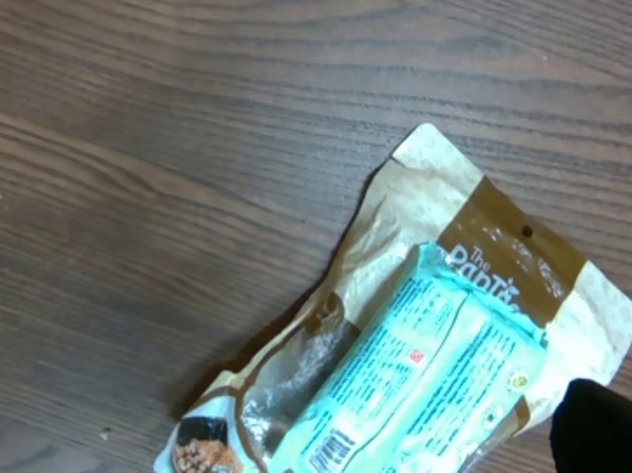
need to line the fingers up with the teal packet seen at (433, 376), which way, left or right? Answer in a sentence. With the gripper as reference, the teal packet seen at (433, 376) sits to the right.
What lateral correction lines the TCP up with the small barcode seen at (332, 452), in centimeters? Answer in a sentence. The horizontal offset in the image from the tool tip to the small barcode seen at (332, 452) is 3.7 centimeters right.
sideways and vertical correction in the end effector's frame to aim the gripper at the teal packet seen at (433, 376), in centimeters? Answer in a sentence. In the end effector's frame, pointing the fingers straight at the teal packet seen at (433, 376) calls for a shift of 8.2 centimeters right and 10.5 centimeters down.
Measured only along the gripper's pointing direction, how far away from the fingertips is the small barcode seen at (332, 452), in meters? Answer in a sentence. Counting only the direction the gripper points, the small barcode seen at (332, 452) is ahead of the jaw tips by 0.111 meters.
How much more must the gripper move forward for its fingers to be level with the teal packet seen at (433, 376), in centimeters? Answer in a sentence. In the gripper's forward direction, the gap from the tips to the teal packet seen at (433, 376) measures 12.3 centimeters.
